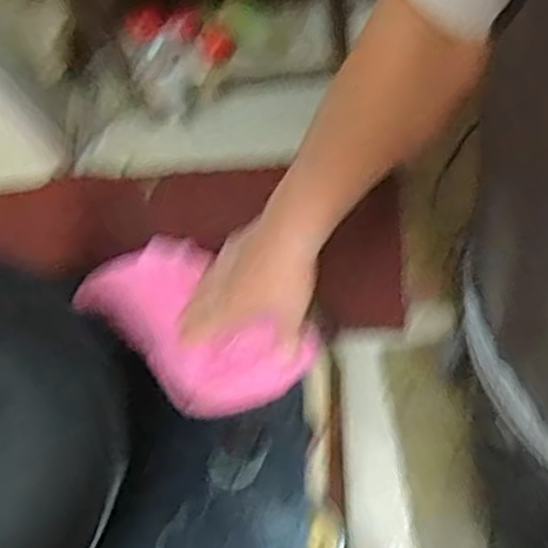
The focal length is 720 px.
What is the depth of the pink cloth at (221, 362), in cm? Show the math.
Edges: (125, 254), (274, 401)
Physical span ≈ 20.7 cm
Span in pixels = √((274 − 125)² + (401 − 254)²) = 209 px
Depth = focal length × physical span / span in pixels = 720 × 20.7 / 209 = 71.3 cm
